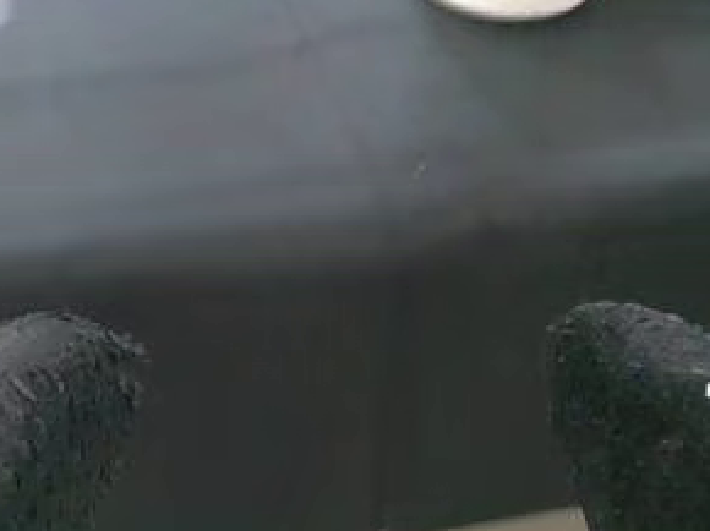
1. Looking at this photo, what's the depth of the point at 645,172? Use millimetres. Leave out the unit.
238
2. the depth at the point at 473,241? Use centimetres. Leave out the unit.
22.5
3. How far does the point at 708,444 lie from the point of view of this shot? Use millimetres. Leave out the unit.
75
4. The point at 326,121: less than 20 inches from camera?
Yes
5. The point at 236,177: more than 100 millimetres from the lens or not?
Yes
